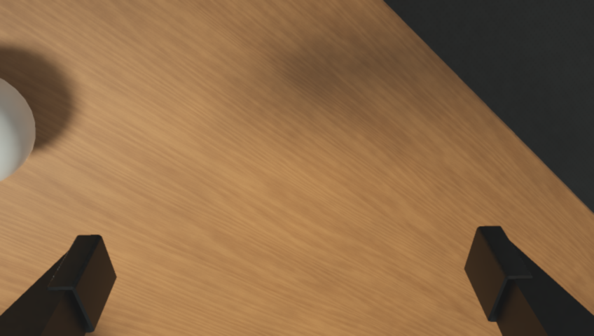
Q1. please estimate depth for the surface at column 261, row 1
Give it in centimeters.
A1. 24.1 centimeters

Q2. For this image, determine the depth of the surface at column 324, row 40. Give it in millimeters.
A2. 260 millimeters

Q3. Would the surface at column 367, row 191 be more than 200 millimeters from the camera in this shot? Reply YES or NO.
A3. YES

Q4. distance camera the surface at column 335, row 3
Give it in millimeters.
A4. 254 millimeters

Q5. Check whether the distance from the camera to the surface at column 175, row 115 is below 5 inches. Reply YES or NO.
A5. NO

